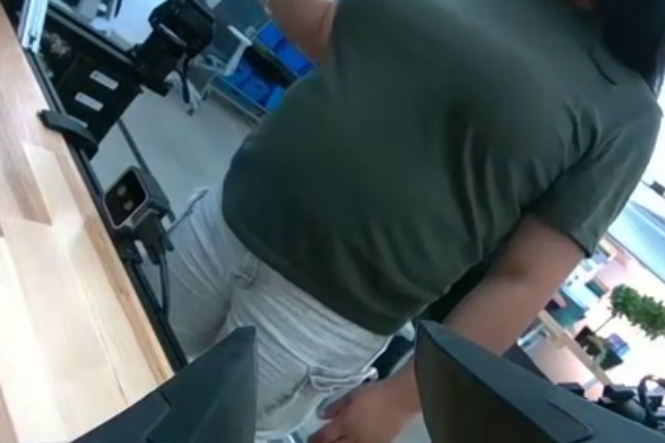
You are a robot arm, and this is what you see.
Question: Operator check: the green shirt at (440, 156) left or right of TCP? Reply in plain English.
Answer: The green shirt at (440, 156) lies to the gripper's right.

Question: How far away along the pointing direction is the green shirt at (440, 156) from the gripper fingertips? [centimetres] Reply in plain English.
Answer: The gripper's remaining advance to be level with the green shirt at (440, 156) is 42.4 centimetres.

